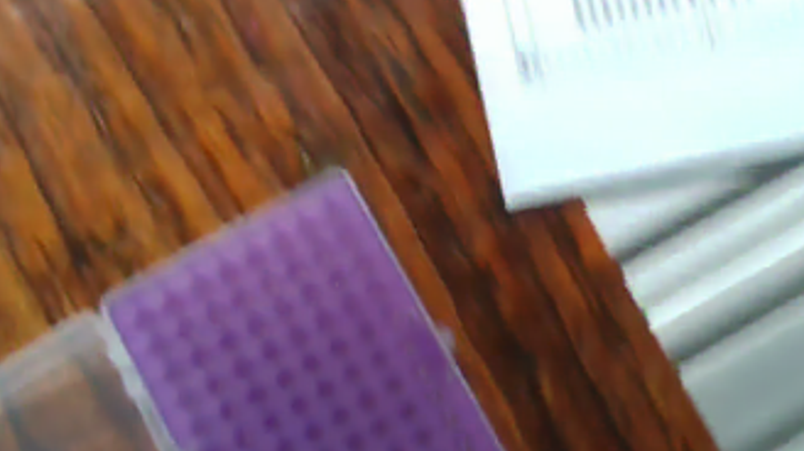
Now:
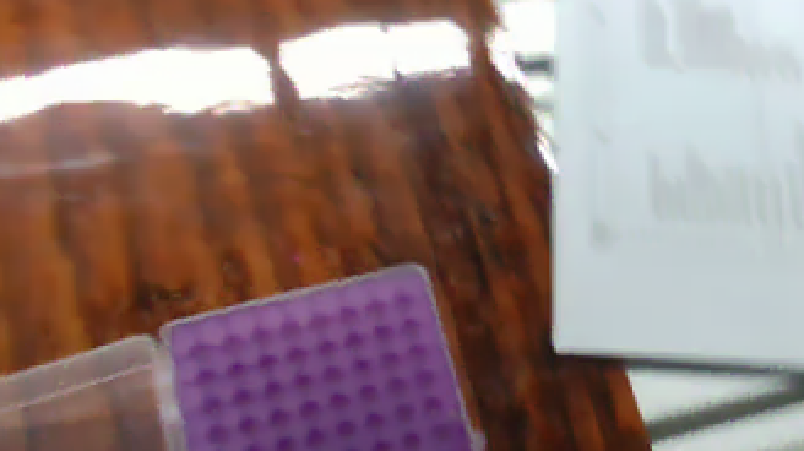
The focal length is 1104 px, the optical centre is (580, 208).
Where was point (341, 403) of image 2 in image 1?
[301, 336]
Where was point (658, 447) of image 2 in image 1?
[628, 270]
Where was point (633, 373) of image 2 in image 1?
[592, 204]
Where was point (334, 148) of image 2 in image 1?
[222, 33]
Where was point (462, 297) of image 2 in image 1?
[399, 169]
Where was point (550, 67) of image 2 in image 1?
out of view
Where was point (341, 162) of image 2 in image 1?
[235, 48]
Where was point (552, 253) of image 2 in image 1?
[480, 95]
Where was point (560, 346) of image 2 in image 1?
[510, 199]
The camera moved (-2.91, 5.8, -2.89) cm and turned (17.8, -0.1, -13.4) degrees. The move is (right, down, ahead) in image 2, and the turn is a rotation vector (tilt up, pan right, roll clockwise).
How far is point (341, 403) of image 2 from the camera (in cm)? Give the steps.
Match in image 1: (301, 336)
Lens distortion: small
Corrected for the turn = (301, 336) rotated by (-17.8, 0.1, 13.4) degrees = (215, 628)
Disparity in y = 628 - 403 = 225 px
Pixels from centre = 628 - 208 = 420 px
Depth = (focal length * move down - pixels from centre * move ahead) / disparity = (1104 * 5.8 - 420 * (-2.89)) / 225 = (6403.2 - (-1213.8)) / 225 = 7617 / 225 = 33.9 cm
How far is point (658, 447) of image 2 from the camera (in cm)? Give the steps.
Match in image 1: (628, 270)
Lens distortion: small
Corrected for the turn = (628, 270) rotated by (-17.8, 0.1, 13.4) degrees = (574, 640)
Disparity in y = 640 - 447 = 193 px
Pixels from centre = 640 - 208 = 432 px
Depth = (focal length * move down - pixels from centre * move ahead) / disparity = (1104 * 5.8 - 432 * (-2.89)) / 193 = (6403.2 - (-1248.48)) / 193 = 7651.68 / 193 = 39.6 cm
